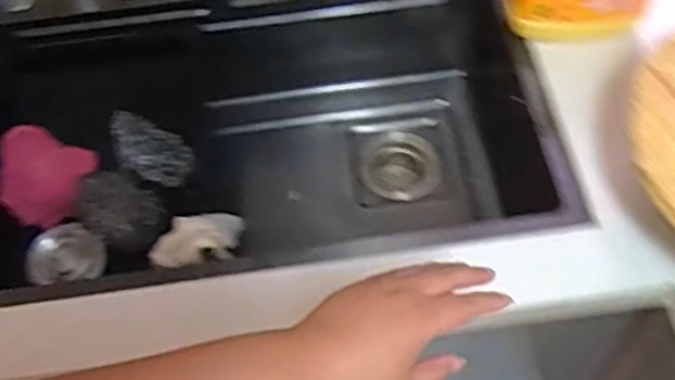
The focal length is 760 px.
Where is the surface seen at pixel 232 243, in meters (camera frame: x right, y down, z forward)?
(-0.111, 0.056, 0.810)

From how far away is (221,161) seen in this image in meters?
1.054

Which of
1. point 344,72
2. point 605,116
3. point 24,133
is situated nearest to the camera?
point 605,116

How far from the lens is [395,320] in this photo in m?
0.463

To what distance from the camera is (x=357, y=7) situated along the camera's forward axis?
0.962 metres

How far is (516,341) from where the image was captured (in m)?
1.429

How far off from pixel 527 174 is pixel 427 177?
0.439 ft

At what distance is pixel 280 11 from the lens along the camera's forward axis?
0.952m

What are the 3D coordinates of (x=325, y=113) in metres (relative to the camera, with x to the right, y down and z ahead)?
(-0.017, -0.108, 1.060)

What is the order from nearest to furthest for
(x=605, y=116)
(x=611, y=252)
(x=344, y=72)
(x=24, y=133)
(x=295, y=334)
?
1. (x=295, y=334)
2. (x=611, y=252)
3. (x=605, y=116)
4. (x=24, y=133)
5. (x=344, y=72)

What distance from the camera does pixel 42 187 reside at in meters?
0.885

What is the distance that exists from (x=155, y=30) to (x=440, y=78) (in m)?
0.393

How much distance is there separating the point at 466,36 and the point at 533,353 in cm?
67.8

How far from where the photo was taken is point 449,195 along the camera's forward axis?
3.232 ft

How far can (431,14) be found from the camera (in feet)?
3.242

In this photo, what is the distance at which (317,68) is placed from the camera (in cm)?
103.8

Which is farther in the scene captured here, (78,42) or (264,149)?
(264,149)

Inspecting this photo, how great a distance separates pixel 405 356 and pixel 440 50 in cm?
65.7

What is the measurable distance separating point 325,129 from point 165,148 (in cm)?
24.6

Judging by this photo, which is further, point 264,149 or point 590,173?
point 264,149

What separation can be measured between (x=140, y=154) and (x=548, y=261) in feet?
1.551

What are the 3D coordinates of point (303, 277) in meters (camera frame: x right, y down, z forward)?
(-0.032, 0.081, 0.716)

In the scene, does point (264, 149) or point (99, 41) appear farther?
point (264, 149)
